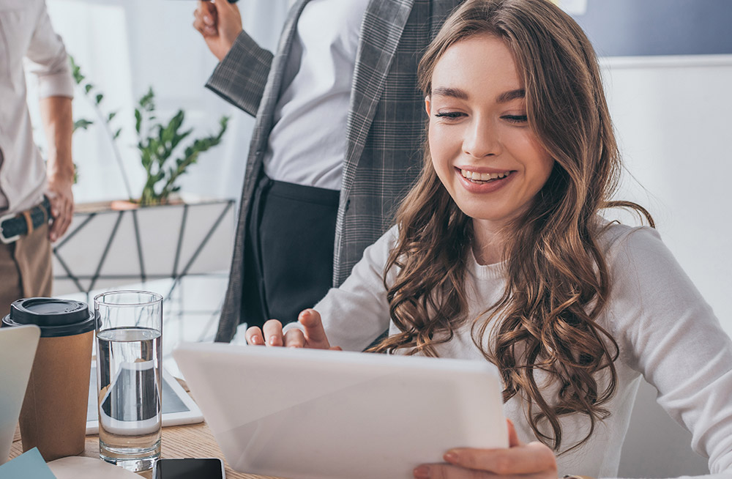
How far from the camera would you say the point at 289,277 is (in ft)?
5.28

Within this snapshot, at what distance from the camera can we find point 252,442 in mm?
648

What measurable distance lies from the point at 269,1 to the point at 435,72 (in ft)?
8.25

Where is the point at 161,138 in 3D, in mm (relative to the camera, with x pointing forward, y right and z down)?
(2633, -824, -405)

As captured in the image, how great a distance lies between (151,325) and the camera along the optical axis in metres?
0.72

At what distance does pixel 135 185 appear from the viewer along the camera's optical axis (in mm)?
3025

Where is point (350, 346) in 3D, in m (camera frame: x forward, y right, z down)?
(1.24, -0.03, 0.20)

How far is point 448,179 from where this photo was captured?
1.04 m

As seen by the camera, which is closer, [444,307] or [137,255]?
[444,307]

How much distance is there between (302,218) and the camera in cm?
159

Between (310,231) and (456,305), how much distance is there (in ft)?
1.89

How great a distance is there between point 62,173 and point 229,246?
88 centimetres

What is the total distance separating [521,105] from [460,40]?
16 cm

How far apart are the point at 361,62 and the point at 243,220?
20.1 inches

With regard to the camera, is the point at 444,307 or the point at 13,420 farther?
the point at 444,307

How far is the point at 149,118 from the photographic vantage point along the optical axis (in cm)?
264

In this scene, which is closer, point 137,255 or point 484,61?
point 484,61

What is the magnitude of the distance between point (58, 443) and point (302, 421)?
312mm

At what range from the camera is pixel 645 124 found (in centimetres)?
178

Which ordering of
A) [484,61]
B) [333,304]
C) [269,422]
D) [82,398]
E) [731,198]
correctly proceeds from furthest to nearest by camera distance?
[731,198] → [333,304] → [484,61] → [82,398] → [269,422]

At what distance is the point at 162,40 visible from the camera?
3.03 metres

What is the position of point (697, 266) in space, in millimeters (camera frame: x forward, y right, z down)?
(1667, 847, 68)

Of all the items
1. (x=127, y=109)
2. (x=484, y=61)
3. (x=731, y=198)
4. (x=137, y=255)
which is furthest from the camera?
(x=127, y=109)
